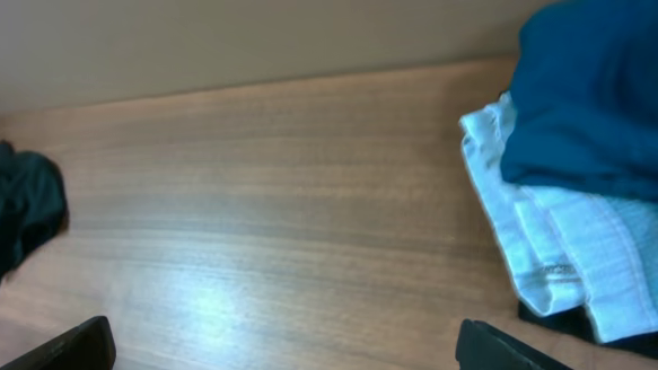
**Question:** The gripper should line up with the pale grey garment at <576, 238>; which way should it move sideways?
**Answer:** right

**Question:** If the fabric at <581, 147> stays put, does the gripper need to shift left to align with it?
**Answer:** Nope

